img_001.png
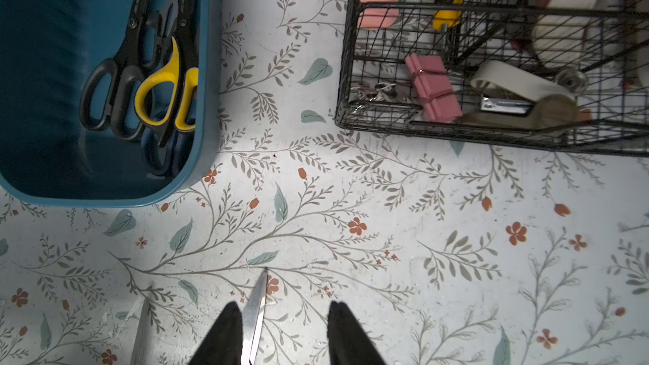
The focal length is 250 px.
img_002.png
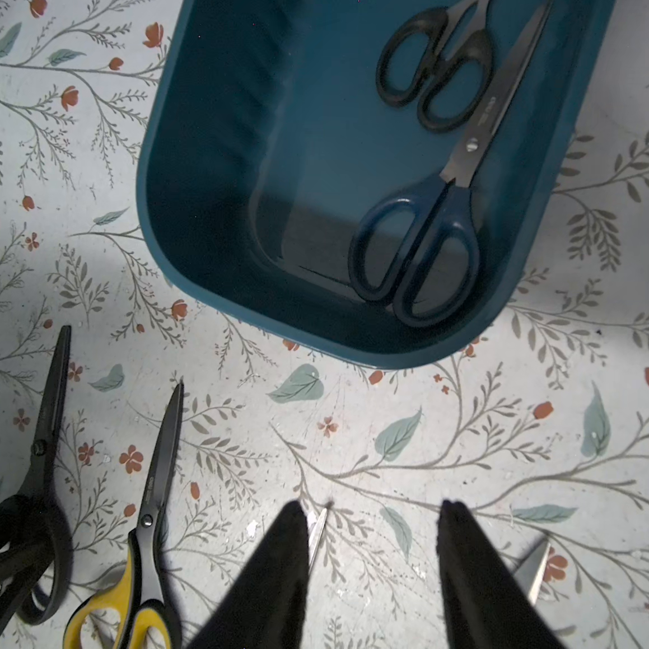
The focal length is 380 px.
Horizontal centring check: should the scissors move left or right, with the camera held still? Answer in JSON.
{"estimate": "left"}

